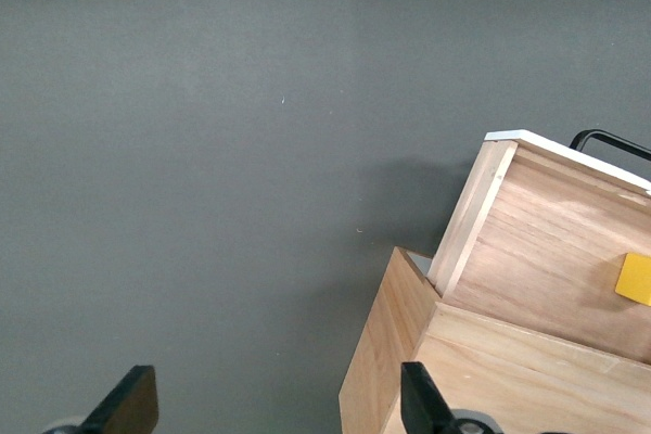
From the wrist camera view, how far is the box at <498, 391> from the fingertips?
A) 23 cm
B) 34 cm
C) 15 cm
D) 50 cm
B) 34 cm
